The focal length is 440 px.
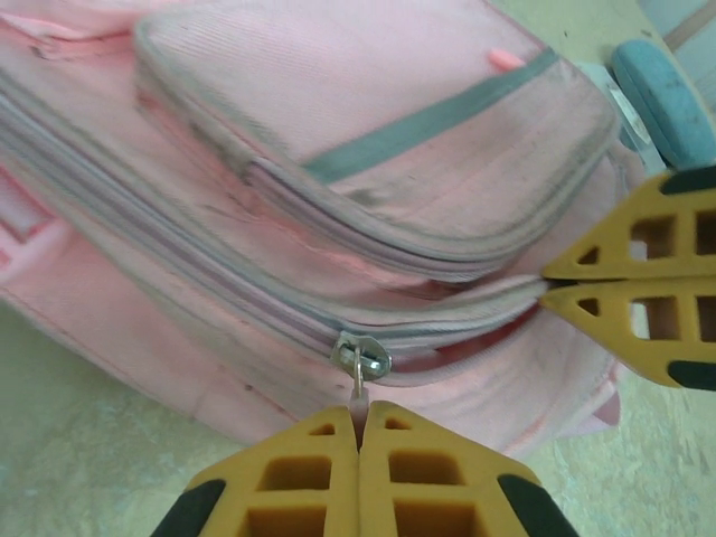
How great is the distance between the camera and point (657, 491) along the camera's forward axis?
0.29 m

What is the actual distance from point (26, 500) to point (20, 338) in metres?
0.06

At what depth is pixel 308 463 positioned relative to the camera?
0.07 meters

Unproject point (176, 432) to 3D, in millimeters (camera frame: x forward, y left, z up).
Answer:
(195, 80, -73)

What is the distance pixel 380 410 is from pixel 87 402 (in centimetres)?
15.8

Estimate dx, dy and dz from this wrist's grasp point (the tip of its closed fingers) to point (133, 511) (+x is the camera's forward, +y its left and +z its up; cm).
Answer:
(8.6, 9.3, -6.6)

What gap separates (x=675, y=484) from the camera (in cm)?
29.7

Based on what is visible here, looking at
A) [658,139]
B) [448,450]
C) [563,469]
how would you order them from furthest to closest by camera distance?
[658,139], [563,469], [448,450]

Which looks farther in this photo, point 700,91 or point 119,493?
point 700,91

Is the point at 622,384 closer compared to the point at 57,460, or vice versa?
the point at 57,460

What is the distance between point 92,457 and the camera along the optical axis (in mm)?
180

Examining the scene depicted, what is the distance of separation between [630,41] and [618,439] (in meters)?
0.43

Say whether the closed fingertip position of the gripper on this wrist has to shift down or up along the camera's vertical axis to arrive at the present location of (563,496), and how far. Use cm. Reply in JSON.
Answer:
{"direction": "down", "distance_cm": 10.2}

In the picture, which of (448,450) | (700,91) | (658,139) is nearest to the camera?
(448,450)

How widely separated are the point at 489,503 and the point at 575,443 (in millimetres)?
266

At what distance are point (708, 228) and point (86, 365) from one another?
8.78 inches

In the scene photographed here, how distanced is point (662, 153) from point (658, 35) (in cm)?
24.9

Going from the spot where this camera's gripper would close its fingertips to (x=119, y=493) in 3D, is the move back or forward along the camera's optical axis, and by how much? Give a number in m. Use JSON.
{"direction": "forward", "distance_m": 0.086}

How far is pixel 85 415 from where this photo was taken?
0.18 meters

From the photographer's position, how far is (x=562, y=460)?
269mm

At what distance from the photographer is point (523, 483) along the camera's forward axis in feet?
0.20

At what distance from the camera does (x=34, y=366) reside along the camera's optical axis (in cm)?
18.3

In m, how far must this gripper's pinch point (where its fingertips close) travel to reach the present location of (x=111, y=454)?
0.14

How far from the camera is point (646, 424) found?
308 mm

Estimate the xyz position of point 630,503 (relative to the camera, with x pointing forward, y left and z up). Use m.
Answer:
(0.277, -0.176, -0.150)

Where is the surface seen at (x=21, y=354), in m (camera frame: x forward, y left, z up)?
(0.183, 0.140, -0.036)

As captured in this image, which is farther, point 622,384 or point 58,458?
point 622,384
